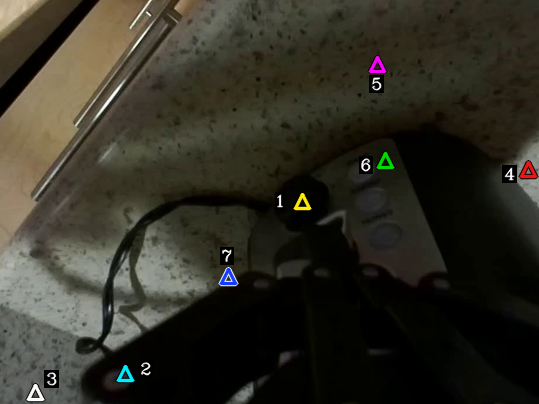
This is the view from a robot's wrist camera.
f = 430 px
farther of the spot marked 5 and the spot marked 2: spot marked 5
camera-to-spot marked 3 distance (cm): 31
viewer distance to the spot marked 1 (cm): 21
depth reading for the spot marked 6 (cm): 21
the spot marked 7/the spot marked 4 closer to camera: spot marked 4
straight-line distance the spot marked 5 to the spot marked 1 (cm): 8
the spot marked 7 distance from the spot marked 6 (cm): 16
